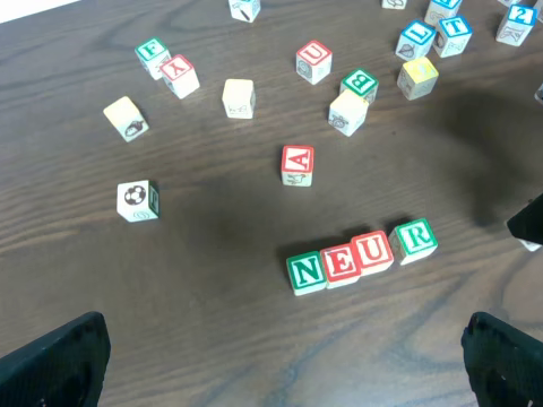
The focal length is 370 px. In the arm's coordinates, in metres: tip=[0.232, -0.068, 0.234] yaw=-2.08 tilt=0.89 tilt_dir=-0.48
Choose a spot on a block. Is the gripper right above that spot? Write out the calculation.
Block: at (122, 112)
Spot straight below the gripper: (290, 360)
Error right in the picture ~ -0.177 m
Error up in the picture ~ 0.240 m
Picture right, in the arm's axes = (cos(yaw), sin(yaw)) = (cos(-2.08), sin(-2.08)) = (-0.487, -0.873)
Picture up, in the arm's axes = (-sin(yaw), cos(yaw)) = (0.873, -0.487)
Move = error right * picture right + error up * picture up = -0.177 * (-0.487, -0.873) + 0.240 * (0.873, -0.487) = (0.296, 0.038) m
New position = tip + move = (0.232, -0.068) + (0.296, 0.038) = (0.528, -0.030) m
Distance to move = sqrt(0.296**2 + 0.038**2) = 0.298 m
Lined up (within 0.02 m)? 0.298 >= 0.02, so no
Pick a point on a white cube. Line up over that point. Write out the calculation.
White cube: at (348, 107)
Spot straight below the gripper: (290, 360)
Error right in the picture ~ 0.062 m
Error up in the picture ~ 0.238 m
Picture right, in the arm's axes = (cos(yaw), sin(yaw)) = (cos(-2.08), sin(-2.08)) = (-0.487, -0.873)
Picture up, in the arm's axes = (-sin(yaw), cos(yaw)) = (0.873, -0.487)
Move = error right * picture right + error up * picture up = 0.062 * (-0.487, -0.873) + 0.238 * (0.873, -0.487) = (0.178, -0.170) m
New position = tip + move = (0.232, -0.068) + (0.178, -0.170) = (0.410, -0.238) m
Distance to move = sqrt(0.178**2 + (-0.170)**2) = 0.246 m
Already lined up (within 0.02 m)? 0.246 >= 0.02, so no
